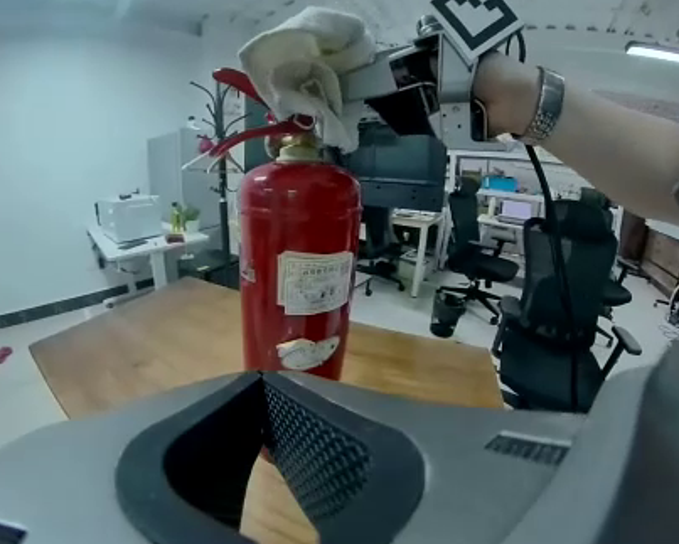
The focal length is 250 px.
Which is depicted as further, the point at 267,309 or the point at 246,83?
the point at 267,309

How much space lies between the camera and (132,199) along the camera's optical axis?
1.05 metres

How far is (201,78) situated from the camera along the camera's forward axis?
1.83 meters

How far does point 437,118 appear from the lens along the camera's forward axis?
0.21 m

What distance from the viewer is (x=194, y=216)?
4.449 ft

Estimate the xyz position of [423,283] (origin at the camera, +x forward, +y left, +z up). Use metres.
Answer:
(2.792, -0.891, -0.131)

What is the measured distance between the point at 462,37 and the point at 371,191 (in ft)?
3.15

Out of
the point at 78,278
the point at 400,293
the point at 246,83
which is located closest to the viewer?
the point at 246,83

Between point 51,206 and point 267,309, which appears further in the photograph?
point 51,206

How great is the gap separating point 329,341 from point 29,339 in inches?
93.14

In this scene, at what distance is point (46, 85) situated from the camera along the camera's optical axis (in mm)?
732

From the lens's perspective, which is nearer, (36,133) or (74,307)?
(36,133)

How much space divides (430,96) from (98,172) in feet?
7.77

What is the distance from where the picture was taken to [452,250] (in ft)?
7.35

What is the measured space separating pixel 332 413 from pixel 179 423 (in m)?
0.05

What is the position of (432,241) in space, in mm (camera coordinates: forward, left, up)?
(3170, -1133, 348)

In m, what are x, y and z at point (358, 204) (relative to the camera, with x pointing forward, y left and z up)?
(0.239, -0.019, 0.062)

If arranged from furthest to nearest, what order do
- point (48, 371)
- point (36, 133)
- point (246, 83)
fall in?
point (36, 133)
point (48, 371)
point (246, 83)

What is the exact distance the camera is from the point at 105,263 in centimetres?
160.0

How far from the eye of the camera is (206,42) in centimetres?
169.0

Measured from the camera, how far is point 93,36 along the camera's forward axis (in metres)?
0.87

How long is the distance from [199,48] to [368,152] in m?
2.34

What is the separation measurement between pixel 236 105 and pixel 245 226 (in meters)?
2.64
